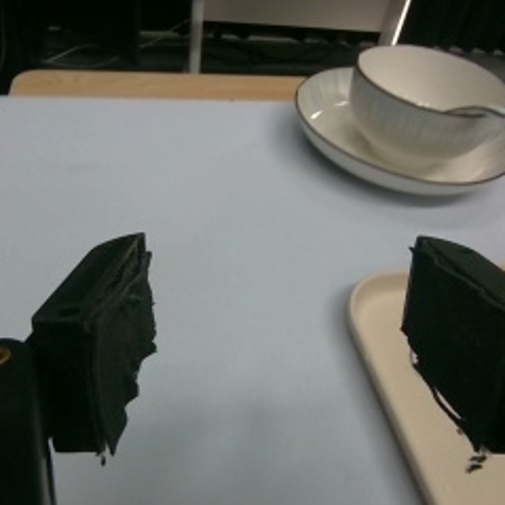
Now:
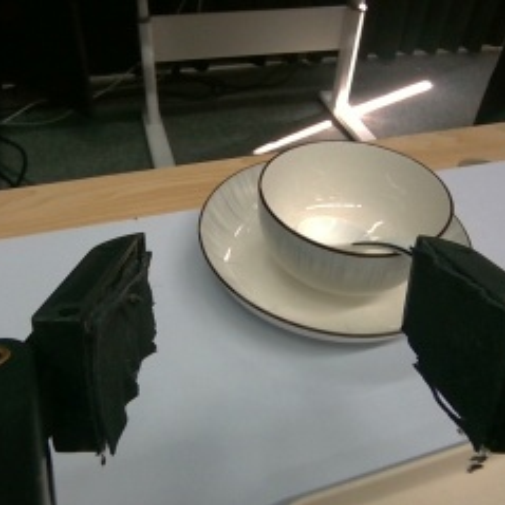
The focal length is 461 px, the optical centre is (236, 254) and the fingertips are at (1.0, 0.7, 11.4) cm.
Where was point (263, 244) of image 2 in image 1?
[346, 120]
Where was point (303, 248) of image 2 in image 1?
[393, 106]
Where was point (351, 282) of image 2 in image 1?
[427, 141]
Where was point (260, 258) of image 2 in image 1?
[340, 134]
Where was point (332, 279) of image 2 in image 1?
[409, 139]
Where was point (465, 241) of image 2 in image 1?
out of view
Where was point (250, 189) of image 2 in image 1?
[331, 88]
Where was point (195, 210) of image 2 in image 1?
[281, 101]
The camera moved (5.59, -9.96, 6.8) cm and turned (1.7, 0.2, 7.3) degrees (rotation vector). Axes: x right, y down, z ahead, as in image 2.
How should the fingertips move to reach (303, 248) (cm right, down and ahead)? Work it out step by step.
Same point in image 1: (393, 106)
Lens distortion: small
Without the rotation = (393, 106) rotated by (-1.7, -0.2, -7.3) degrees = (371, 103)
Parallax in y = 103 − 248 = -145 px
Pixels from centre = 103 − 254 = -151 px
Depth = (focal length × move down − pixels from centre × move ahead) / parallax = (461 × (-9.96) − (-151) × 6.8) / (-145) = (-4591.56 − (-1026.8)) / (-145) = -3564.76 / (-145) = 24.6 cm
Right of the camera = (x − centre x) × depth / focal length = (303 − 236) × 24.6 / 461 = 3.6 cm
Down from the camera = (y − centre y) × depth / focal length = (248 − 254) × 24.6 / 461 = -0.3 cm
From the fingertips = (right, down, depth) − fingertips = (3.6, -0.3, 24.6) − (1.0, 0.7, 11.4) = (2.6, -1.0, 13.2) cm
Is that point where the fingertips would close? no
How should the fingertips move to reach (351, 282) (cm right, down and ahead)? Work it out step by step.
Same point in image 1: (427, 141)
Lens distortion: small
Without the rotation = (427, 141) rotated by (-1.7, -0.2, -7.3) degrees = (409, 133)
Parallax in y = 133 − 282 = -149 px
Pixels from centre = 133 − 254 = -121 px
Depth = (focal length × move down − pixels from centre × move ahead) / parallax = (461 × (-9.96) − (-121) × 6.8) / (-149) = (-4591.56 − (-822.8)) / (-149) = -3768.76 / (-149) = 25.3 cm
Right of the camera = (x − centre x) × depth / focal length = (351 − 236) × 25.3 / 461 = 6.3 cm
Down from the camera = (y − centre y) × depth / focal length = (282 − 254) × 25.3 / 461 = 1.5 cm
From the fingertips = (right, down, depth) − fingertips = (6.3, 1.5, 25.3) − (1.0, 0.7, 11.4) = (5.3, 0.8, 13.9) cm
Is that point where the fingertips would close? no
